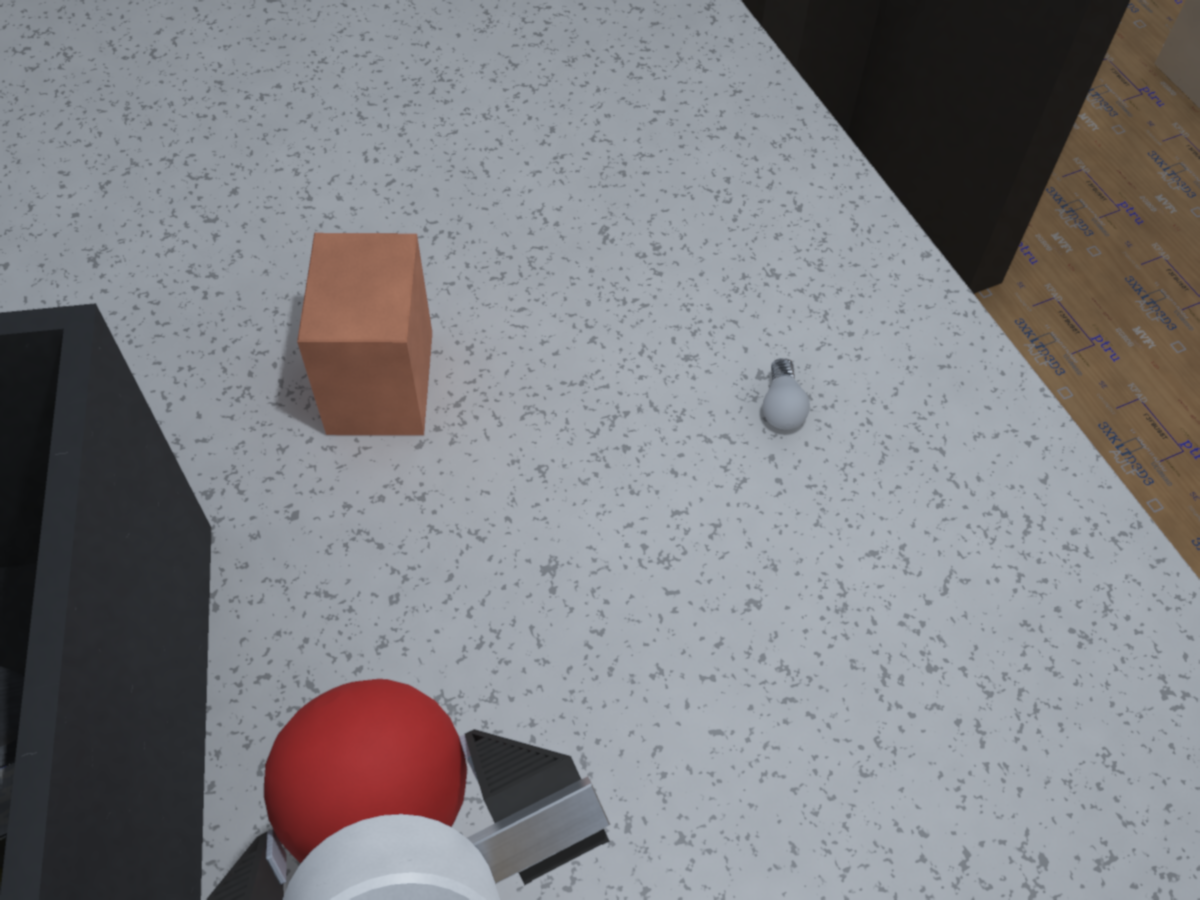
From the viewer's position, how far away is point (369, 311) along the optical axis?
1.851ft

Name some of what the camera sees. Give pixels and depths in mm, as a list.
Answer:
- bulb [785, 397]: 611 mm

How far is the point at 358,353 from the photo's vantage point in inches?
22.17

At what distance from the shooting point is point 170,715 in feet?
1.594

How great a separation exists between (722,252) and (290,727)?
1.283 feet

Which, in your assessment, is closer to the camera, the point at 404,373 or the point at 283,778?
the point at 283,778

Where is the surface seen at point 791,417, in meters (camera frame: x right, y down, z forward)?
(0.095, -0.016, 0.612)

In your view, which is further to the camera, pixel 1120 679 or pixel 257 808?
pixel 1120 679

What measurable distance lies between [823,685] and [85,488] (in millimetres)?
322

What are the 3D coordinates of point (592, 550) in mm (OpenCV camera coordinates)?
(-4, 48, 589)

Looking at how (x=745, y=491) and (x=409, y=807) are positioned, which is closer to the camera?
(x=409, y=807)

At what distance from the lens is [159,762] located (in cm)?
46.4

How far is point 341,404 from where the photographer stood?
1.961 ft

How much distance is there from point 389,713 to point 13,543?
259mm

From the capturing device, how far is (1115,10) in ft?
4.020

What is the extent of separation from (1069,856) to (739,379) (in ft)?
0.898

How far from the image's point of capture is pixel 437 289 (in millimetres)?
674

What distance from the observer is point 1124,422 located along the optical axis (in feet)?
4.857
